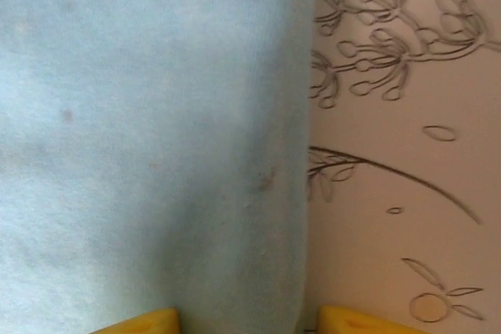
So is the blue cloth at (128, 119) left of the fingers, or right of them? left
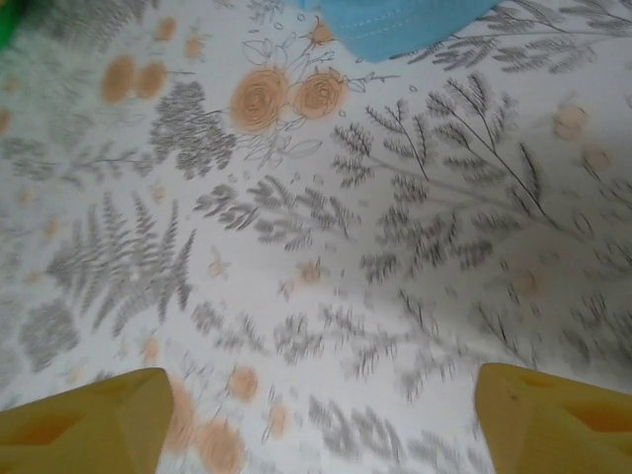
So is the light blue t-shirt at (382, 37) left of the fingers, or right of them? right
